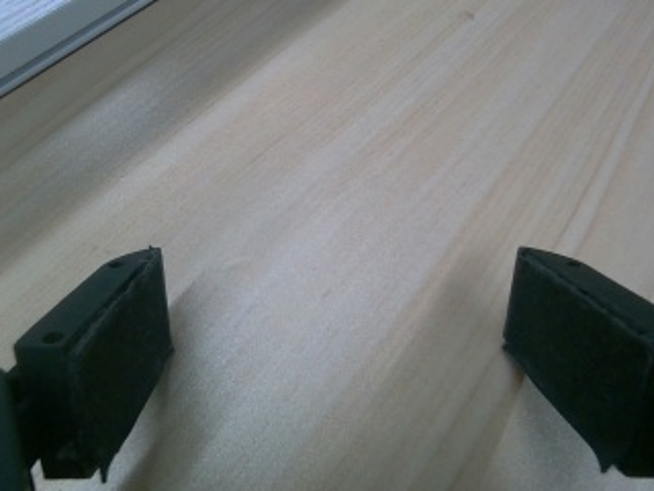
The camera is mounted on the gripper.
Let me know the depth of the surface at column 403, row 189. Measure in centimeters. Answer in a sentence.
The depth of the surface at column 403, row 189 is 12.6cm.
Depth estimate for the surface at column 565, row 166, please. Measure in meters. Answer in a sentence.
The range from the camera to the surface at column 565, row 166 is 0.134m.
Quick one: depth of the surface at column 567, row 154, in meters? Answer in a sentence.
The z-distance from the camera to the surface at column 567, row 154 is 0.136m.
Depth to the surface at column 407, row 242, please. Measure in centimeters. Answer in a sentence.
In this image, the depth of the surface at column 407, row 242 is roughly 11.8cm.
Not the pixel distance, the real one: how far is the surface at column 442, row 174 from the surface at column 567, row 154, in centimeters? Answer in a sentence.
The distance of the surface at column 442, row 174 from the surface at column 567, row 154 is about 3.9cm.
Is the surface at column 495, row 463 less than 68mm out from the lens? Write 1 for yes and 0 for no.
0
